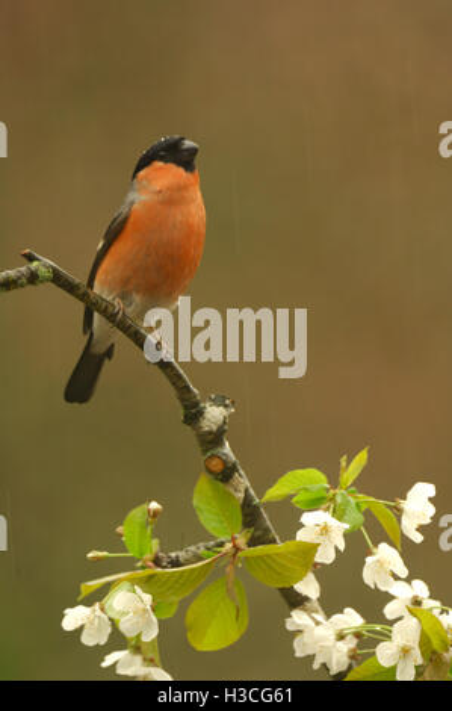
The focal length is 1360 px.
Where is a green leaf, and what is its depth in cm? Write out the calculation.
Location: (159, 581)
Edges: (80, 587), (206, 577)
Span in the image = sqrt((206 - 80)^2 + (587 - 577)^2) = 126 px
True span: about 6.5 cm
Distance = focal length * true span / span in the image = 1360 * 6.5 / 126 = 70.2 cm
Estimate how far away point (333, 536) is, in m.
0.72
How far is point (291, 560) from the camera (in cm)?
69.6
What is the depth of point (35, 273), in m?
0.78
